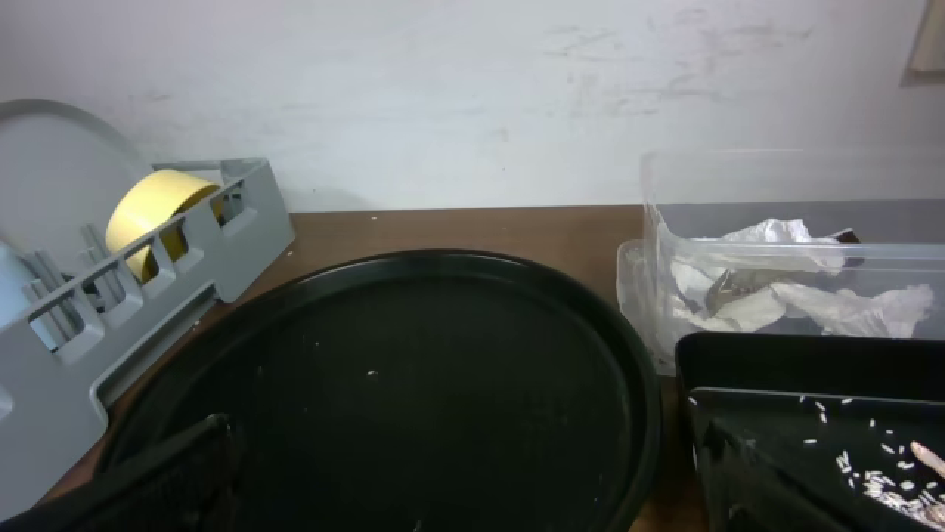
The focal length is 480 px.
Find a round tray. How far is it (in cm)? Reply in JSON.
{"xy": [431, 382], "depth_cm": 35.0}
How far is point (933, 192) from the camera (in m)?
0.530
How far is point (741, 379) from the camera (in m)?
0.315
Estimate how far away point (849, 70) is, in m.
0.489
